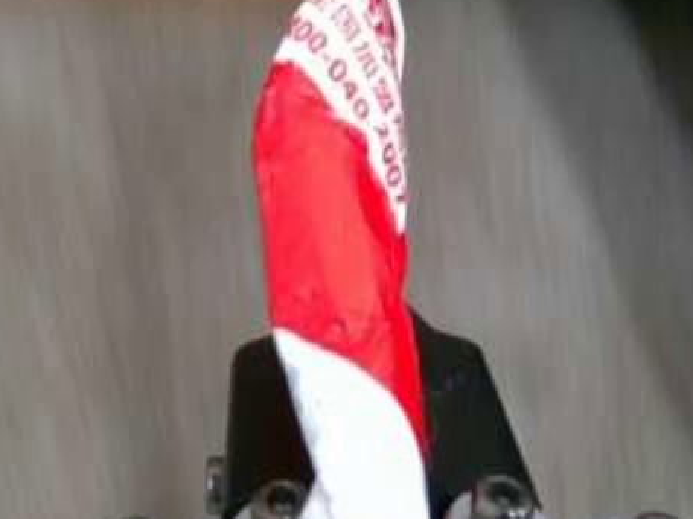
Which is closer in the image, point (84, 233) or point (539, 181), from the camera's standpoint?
point (84, 233)

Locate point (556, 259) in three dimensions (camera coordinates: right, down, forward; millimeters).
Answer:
(121, 1, 441)

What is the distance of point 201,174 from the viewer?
1.210 ft

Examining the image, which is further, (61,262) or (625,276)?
(625,276)

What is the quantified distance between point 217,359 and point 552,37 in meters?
0.324

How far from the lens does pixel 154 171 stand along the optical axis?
35.8 cm

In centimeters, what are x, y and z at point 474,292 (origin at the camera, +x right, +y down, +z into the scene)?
(6.8, 1.4, 40.5)

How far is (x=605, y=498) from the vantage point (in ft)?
1.242

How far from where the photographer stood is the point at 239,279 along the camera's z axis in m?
0.350

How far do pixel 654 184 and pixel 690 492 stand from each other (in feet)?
0.549

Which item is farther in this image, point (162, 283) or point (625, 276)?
point (625, 276)

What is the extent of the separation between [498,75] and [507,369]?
0.551ft

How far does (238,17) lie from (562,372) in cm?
23.2

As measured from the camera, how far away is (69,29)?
37.5 centimetres

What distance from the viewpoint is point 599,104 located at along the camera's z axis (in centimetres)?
52.3

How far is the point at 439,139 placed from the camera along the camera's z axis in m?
0.449

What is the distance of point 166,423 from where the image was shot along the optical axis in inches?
11.92
